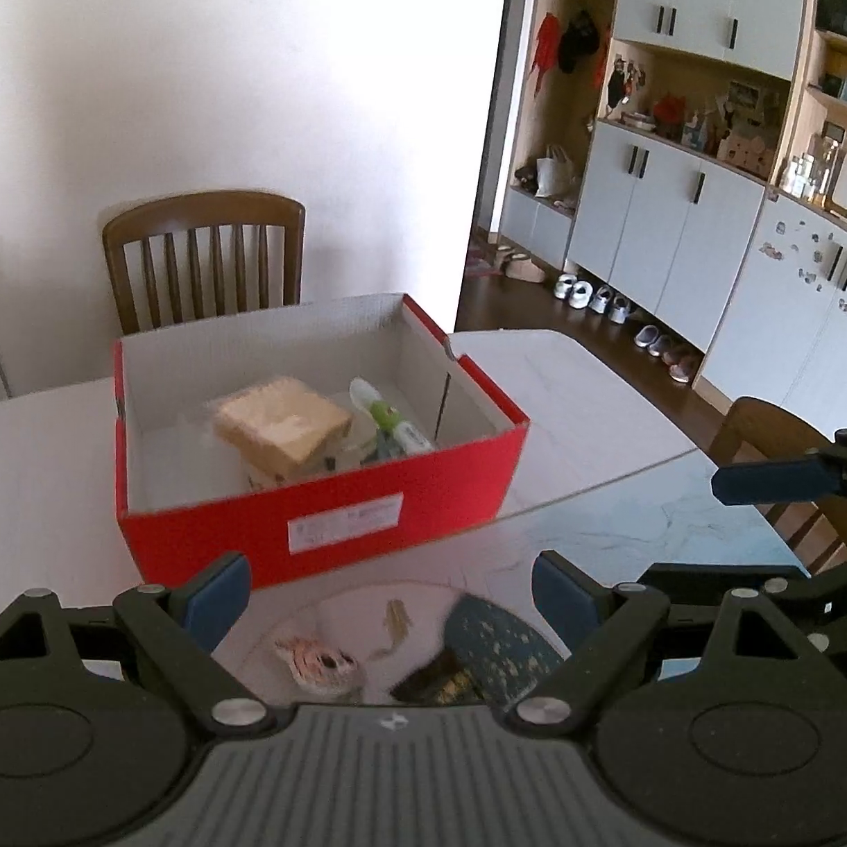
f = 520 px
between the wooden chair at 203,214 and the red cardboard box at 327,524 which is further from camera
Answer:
the wooden chair
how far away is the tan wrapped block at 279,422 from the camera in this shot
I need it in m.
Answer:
0.386m
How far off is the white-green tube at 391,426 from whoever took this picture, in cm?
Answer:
40.6cm
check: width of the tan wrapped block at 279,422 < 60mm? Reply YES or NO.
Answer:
NO
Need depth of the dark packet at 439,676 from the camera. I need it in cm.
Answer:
29.5cm
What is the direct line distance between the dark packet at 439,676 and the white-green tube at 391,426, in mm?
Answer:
193mm
